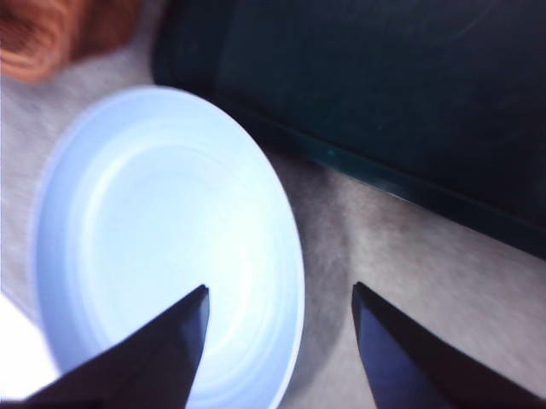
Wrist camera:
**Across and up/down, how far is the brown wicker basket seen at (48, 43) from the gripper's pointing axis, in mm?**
113 millimeters to the left, 77 millimeters up

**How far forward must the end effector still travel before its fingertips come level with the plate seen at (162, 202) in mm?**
114 millimeters

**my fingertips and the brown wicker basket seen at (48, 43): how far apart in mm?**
169 millimeters

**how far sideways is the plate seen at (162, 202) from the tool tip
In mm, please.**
72 millimeters to the left

